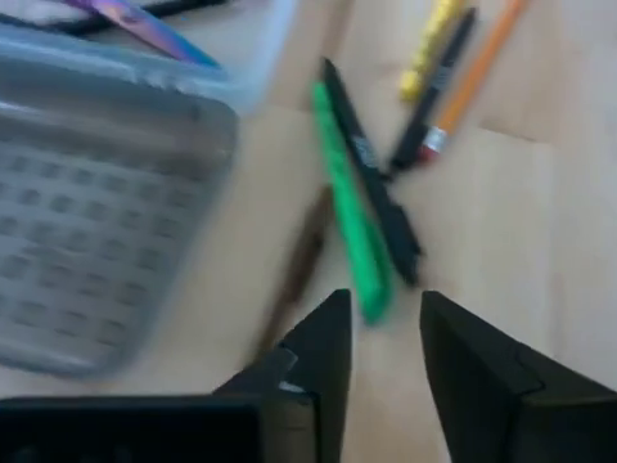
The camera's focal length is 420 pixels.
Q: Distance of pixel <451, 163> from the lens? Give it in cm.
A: 22.1 cm
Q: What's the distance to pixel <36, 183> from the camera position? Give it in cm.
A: 22.2 cm
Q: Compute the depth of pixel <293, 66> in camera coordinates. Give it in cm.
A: 25.4 cm
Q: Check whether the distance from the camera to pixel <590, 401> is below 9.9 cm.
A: yep
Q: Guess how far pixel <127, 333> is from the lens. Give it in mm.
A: 189 mm
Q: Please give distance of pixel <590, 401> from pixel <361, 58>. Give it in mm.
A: 248 mm
